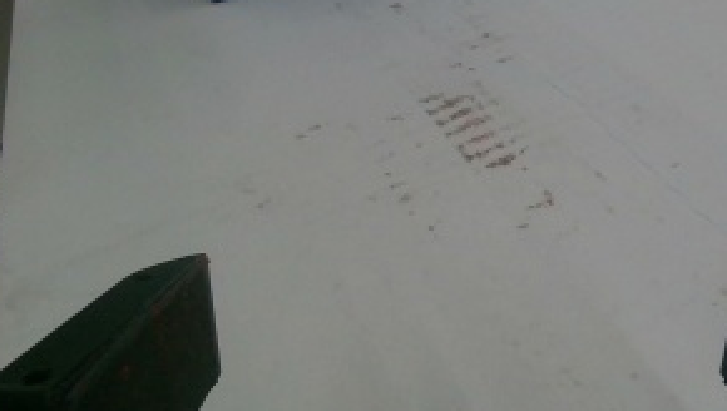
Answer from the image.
- If you stretched a string from the spot at (166,111) straight to the spot at (251,68), how long would it be in centimetres?
- Roughly 6.9 cm in a straight line.
- What's the camera's distance to the spot at (251,68) in centimetres?
- It's 42.8 cm away.
- Compare the spot at (545,144) with the spot at (166,111): which one is closer to the camera?
- The spot at (545,144), by the look of it.
- Between the spot at (695,322) and the spot at (299,63), what's closest to the camera?
- Going with the spot at (695,322).
